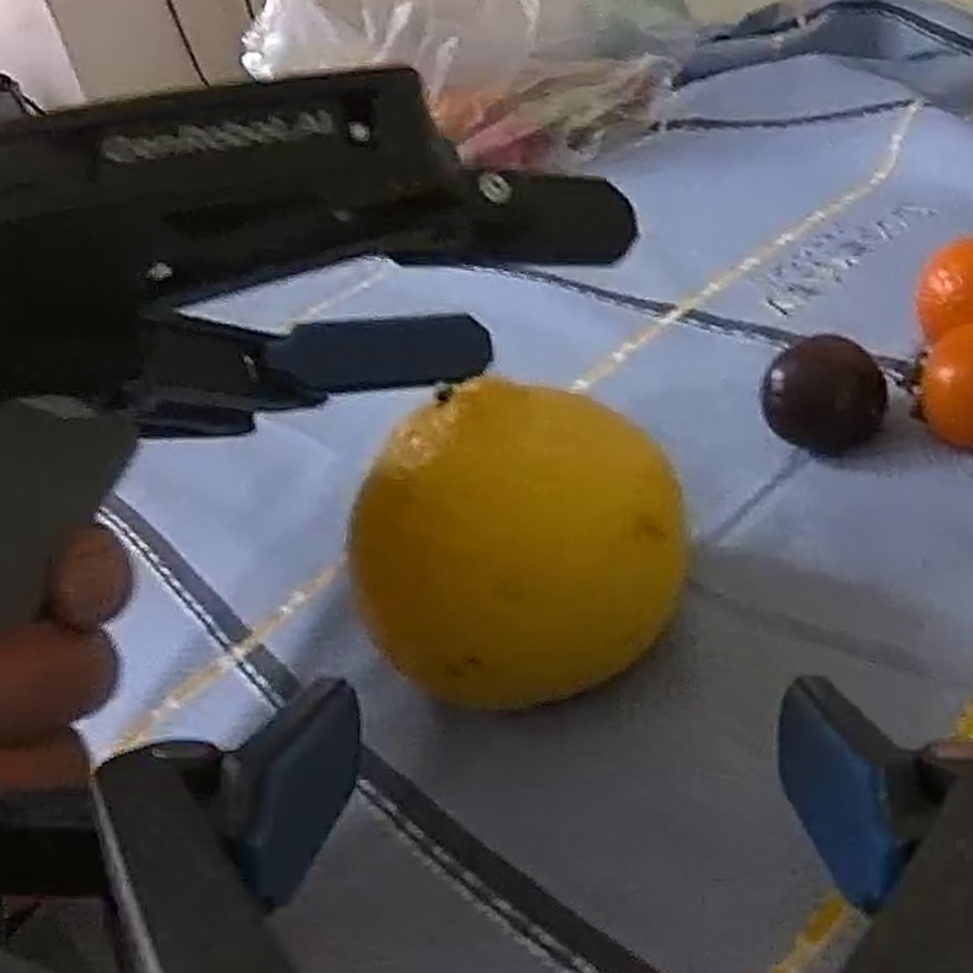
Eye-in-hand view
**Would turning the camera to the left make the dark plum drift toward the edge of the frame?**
yes

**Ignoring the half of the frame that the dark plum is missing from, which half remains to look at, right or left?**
right

